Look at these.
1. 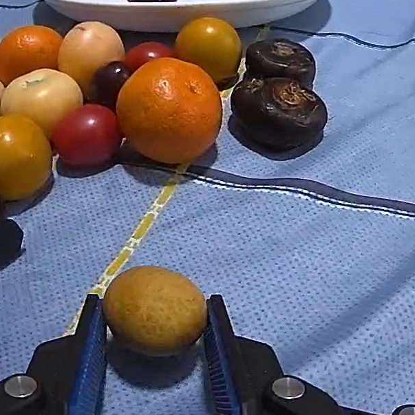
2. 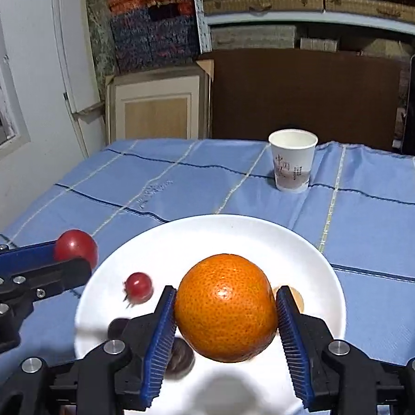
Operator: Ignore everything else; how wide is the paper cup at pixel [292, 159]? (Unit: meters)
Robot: 0.062
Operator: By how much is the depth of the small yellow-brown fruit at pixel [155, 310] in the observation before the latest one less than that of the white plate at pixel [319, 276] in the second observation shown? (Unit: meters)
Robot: 0.161
